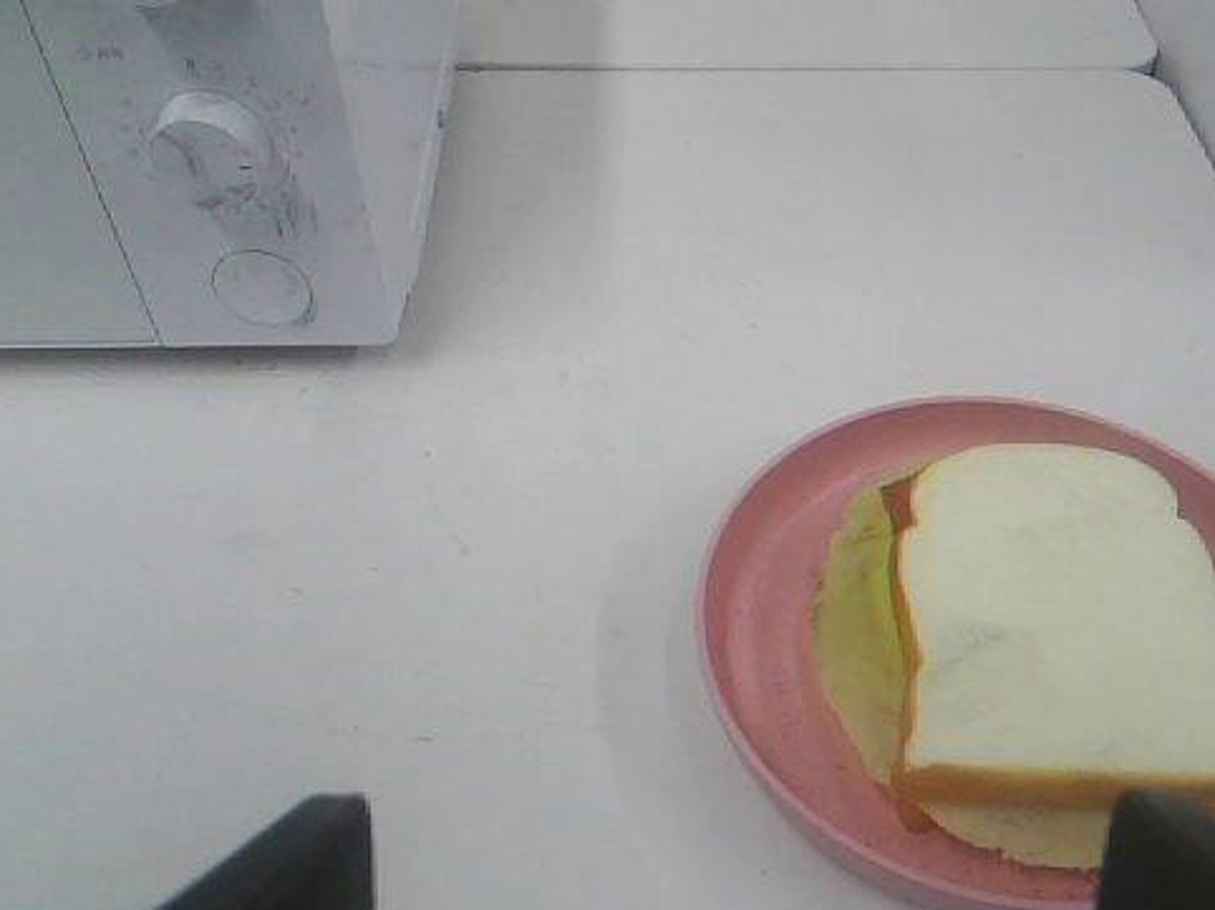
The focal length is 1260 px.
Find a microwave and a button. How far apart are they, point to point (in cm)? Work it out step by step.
Microwave: pixel (177, 175), depth ~ 42.8 cm
Button: pixel (268, 291), depth ~ 48.6 cm
Difference across the image ~ 2.8 cm
Depth difference = 48.6 - 42.8 = 5.8 cm
Straight-line distance = sqrt(difference across the image**2 + depth difference**2) = sqrt(2.8**2 + 5.8**2) = 6.4 cm
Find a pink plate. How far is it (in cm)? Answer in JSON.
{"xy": [767, 555], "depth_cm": 45.0}
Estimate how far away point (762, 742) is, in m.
0.406
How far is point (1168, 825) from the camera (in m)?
0.109
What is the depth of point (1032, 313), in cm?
56.6
